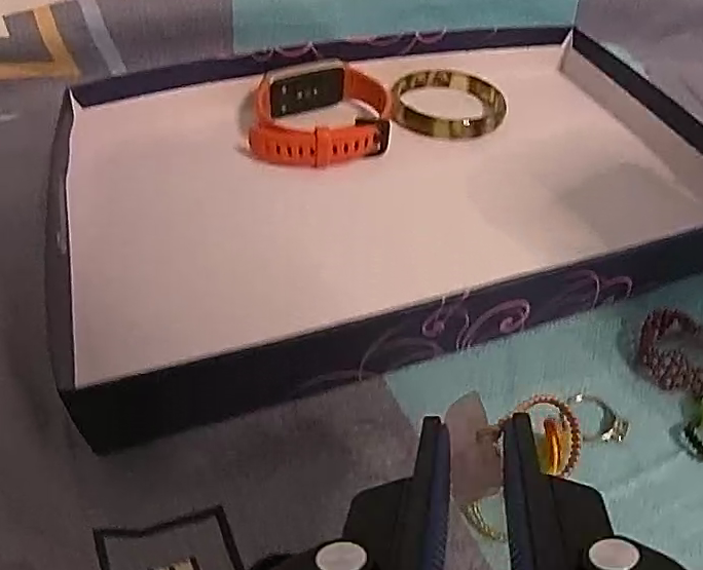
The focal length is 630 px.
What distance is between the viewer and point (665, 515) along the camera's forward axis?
0.166 m

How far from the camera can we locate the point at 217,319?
0.713 feet

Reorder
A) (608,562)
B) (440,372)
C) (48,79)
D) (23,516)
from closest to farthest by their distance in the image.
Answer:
(608,562), (23,516), (440,372), (48,79)

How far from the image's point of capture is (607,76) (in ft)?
1.097

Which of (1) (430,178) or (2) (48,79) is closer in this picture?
(1) (430,178)

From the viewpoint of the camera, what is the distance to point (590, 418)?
0.632ft

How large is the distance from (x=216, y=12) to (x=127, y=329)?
0.744 feet

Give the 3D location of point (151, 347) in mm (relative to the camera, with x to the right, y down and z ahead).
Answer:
(-69, 21, 207)

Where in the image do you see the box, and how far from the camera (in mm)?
[364,321], 181 mm

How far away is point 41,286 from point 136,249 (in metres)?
0.042

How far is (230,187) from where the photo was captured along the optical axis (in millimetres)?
269

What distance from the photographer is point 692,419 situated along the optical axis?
0.190m

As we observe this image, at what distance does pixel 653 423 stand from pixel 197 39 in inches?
12.82

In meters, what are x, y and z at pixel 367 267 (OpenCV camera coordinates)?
(0.006, -0.007, 0.238)

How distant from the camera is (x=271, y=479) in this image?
0.582ft

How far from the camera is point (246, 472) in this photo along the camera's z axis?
179 millimetres

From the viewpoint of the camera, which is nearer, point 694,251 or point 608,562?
point 608,562

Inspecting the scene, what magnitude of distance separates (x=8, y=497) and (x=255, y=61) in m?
0.232
